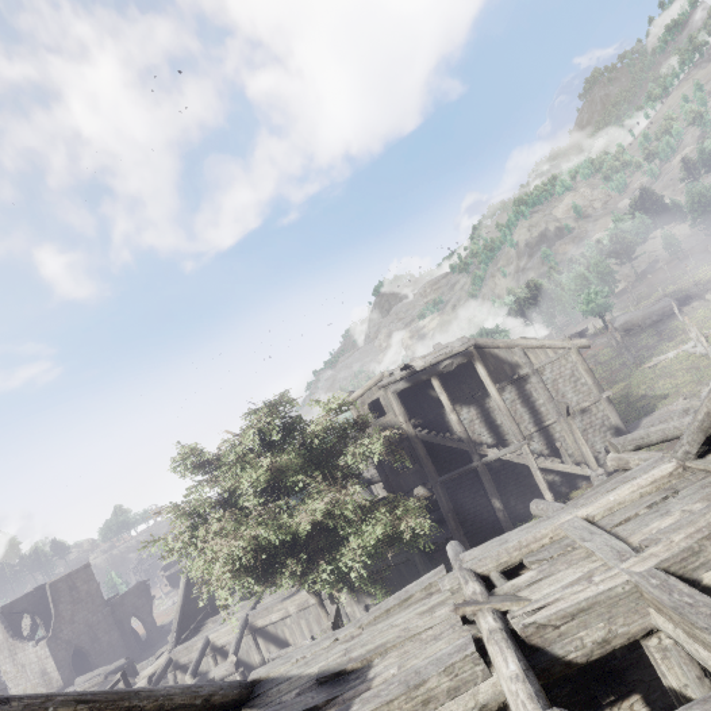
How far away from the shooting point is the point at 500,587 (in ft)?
22.4

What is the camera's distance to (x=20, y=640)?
35.9 meters

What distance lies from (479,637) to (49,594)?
45359 millimetres

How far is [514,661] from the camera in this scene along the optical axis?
4790 millimetres

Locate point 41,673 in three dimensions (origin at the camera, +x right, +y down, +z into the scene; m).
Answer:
(-25.99, 26.56, 34.97)

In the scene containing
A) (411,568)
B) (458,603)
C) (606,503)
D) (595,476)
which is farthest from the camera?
(411,568)

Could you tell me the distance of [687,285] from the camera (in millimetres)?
62956

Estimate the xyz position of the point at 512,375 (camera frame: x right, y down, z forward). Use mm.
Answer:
(8482, 1175, 22964)

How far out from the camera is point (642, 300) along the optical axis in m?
70.4

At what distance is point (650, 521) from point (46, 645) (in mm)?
46368

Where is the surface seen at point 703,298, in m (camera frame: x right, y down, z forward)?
(40.80, -6.45, 50.11)

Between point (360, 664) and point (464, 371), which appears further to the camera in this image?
point (464, 371)

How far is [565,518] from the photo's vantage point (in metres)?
7.50

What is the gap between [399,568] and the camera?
2098 cm

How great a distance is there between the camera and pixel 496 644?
521 centimetres

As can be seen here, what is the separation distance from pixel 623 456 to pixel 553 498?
1202 centimetres

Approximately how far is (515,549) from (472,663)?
8.33ft

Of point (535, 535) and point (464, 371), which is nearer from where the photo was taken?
point (535, 535)

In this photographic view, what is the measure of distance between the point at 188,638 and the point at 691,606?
26.5 meters

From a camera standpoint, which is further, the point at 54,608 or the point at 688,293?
the point at 688,293

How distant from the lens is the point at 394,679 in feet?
18.6

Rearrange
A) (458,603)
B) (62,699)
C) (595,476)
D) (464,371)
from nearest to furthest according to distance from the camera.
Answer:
(62,699)
(458,603)
(595,476)
(464,371)

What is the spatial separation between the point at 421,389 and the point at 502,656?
18833 mm
